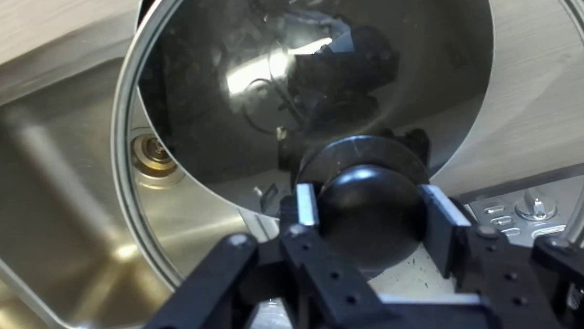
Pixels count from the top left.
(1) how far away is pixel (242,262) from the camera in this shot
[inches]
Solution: 4.3 in
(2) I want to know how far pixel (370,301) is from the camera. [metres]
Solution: 0.088 m
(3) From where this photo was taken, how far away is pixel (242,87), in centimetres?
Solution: 20.0 cm
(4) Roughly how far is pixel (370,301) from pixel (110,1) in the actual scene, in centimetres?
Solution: 36.4 cm
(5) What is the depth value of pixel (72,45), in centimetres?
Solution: 36.9 cm
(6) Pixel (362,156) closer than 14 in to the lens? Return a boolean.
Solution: true
